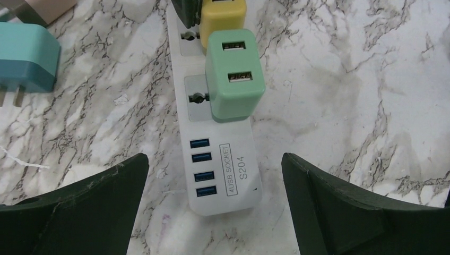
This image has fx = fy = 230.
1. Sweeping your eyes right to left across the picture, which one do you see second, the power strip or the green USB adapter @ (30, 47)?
The green USB adapter
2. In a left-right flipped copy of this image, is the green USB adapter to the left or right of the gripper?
Right
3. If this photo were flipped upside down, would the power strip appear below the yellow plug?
No
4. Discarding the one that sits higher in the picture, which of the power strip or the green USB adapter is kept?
The power strip
